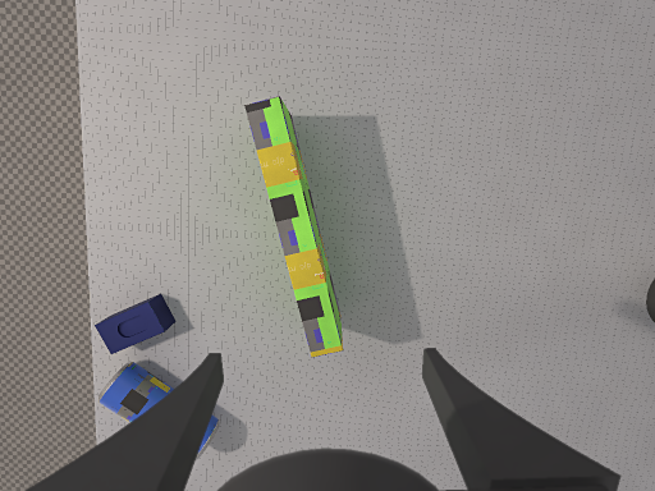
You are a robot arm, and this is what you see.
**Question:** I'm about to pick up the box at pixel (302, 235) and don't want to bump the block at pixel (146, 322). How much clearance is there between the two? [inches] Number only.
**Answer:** 6.5

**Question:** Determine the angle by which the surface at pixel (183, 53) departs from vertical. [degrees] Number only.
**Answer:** 90

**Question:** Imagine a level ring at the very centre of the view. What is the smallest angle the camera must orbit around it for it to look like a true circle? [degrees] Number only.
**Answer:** 10

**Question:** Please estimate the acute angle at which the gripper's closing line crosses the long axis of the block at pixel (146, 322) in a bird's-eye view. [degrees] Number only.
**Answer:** 23

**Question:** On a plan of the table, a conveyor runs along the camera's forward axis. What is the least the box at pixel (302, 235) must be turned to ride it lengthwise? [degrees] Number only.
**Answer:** 16

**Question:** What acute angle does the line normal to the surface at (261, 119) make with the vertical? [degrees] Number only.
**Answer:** 0

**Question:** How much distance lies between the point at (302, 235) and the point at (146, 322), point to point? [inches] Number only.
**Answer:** 8.9

